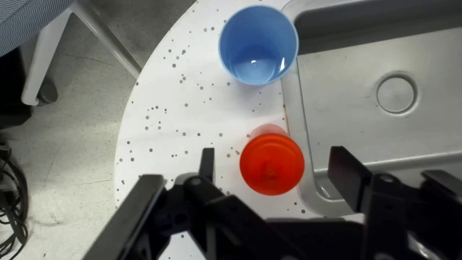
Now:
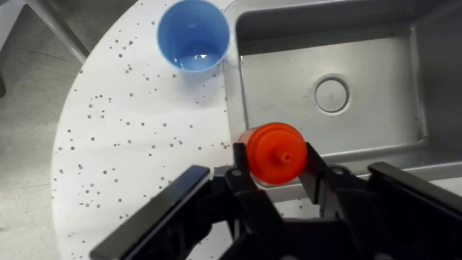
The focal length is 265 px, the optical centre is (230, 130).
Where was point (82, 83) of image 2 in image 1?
[138, 95]
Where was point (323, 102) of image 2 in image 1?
[387, 102]
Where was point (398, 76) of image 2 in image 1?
out of view
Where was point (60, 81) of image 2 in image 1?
[104, 84]
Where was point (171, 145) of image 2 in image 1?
[228, 155]
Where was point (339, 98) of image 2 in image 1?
[405, 97]
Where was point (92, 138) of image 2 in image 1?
[150, 150]
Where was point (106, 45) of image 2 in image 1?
[160, 56]
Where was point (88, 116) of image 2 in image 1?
[146, 127]
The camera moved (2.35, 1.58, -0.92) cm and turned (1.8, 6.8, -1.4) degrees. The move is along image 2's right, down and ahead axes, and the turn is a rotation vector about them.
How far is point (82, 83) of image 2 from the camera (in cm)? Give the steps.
In image 1: (138, 95)
Lens distortion: small
Corrected for the turn = (138, 95) rotated by (-1.8, -6.8, 1.4) degrees = (102, 99)
Shift in x = 102 − 82 = 20 px
Pixels from centre = 102 − 230 = -128 px
Depth = (focal length × move right − pixels from centre × move ahead) ÷ shift = (265 × 2.35 − (-128) × (-0.92)) ÷ 20 = (622.75 − 117.76) ÷ 20 = 504.99 ÷ 20 = 25.2 cm
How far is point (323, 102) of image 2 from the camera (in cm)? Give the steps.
In image 1: (387, 102)
Lens distortion: small
Corrected for the turn = (387, 102) rotated by (-1.8, -6.8, 1.4) degrees = (347, 115)
Shift in x = 347 − 323 = 24 px
Pixels from centre = 347 − 230 = 117 px
Depth = (focal length × move right − pixels from centre × move ahead) ÷ shift = (265 × 2.35 − 117 × (-0.92)) ÷ 24 = (622.75 − (-107.64)) ÷ 24 = 730.39 ÷ 24 = 30.4 cm
